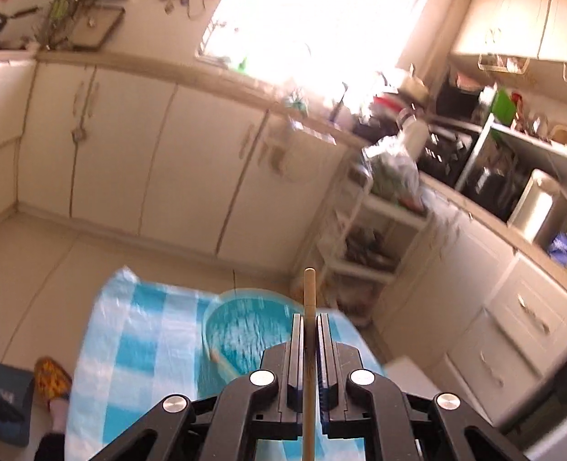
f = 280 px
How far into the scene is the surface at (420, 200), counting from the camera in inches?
41.0 in
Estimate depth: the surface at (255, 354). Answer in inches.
12.4 in
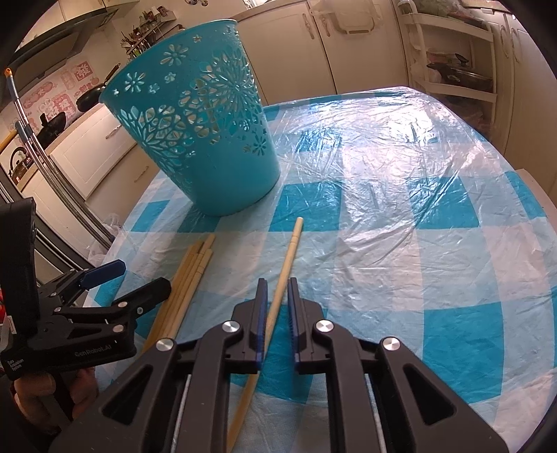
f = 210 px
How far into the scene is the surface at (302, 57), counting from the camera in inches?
29.0 in
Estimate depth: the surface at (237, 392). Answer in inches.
3.8 in
